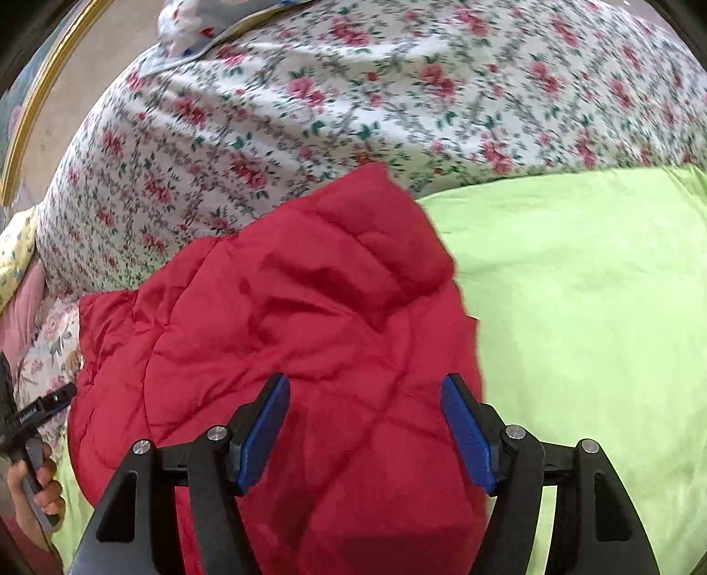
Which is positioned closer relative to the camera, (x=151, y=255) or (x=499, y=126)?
(x=499, y=126)

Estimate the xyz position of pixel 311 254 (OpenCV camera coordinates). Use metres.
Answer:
(-0.022, -0.017, 0.145)

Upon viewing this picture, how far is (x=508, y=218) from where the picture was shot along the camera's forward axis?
253 mm

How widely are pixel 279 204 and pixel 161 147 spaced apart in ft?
0.607

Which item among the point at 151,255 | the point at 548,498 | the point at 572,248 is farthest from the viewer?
the point at 151,255

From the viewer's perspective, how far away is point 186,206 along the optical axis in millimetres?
328

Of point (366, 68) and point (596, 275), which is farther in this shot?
point (366, 68)

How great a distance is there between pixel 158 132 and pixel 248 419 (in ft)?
1.171

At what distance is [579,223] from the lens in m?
0.215

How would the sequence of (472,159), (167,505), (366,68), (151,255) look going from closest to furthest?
(167,505), (366,68), (472,159), (151,255)

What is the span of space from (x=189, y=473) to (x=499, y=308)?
0.721ft

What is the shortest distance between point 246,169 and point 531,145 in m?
0.343

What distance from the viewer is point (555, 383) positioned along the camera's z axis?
14.6 centimetres

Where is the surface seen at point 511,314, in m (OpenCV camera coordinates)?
(0.122, 0.020, 0.192)

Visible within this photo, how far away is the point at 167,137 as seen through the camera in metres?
0.253

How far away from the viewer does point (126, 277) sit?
1.375 ft

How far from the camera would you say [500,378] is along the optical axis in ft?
0.546

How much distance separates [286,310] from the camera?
145 mm

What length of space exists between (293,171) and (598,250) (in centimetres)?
33.6

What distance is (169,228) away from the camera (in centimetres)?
35.1

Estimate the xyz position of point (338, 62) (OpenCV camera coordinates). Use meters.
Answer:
(-0.018, -0.241, 0.228)

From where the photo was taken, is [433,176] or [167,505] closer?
[167,505]

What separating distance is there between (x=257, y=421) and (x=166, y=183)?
0.361 m
